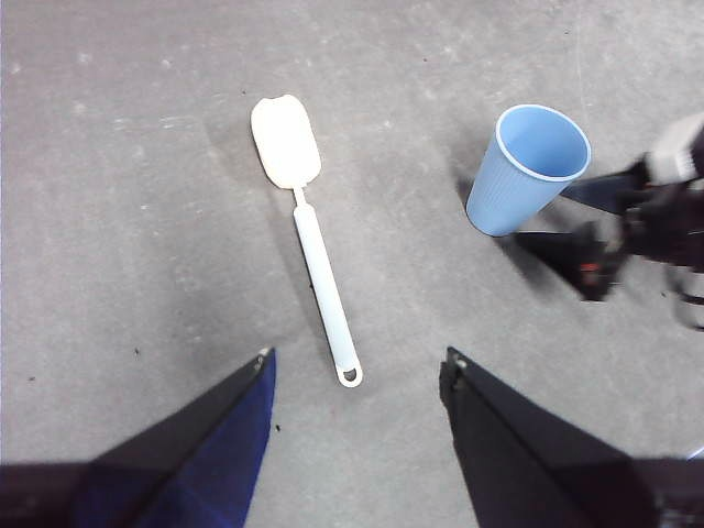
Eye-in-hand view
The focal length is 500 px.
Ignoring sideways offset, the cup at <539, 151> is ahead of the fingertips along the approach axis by 0.350 meters.
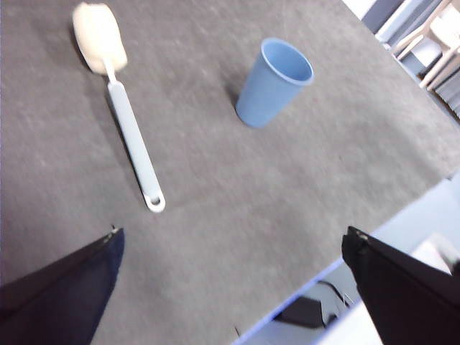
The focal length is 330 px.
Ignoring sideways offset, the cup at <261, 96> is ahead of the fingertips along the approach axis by 0.351 meters.
